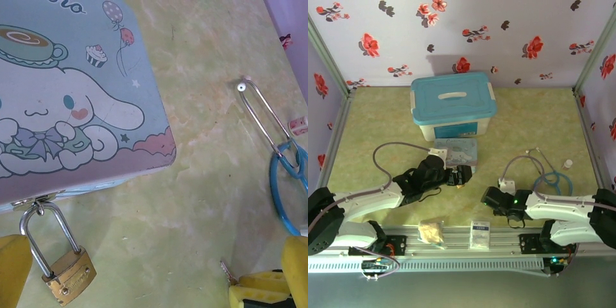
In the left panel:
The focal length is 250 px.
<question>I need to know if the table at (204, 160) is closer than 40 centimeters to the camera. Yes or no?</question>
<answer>yes</answer>
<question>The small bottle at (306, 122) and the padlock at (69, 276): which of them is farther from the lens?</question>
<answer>the small bottle</answer>
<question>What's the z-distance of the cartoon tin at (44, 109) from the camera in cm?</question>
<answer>13 centimeters</answer>
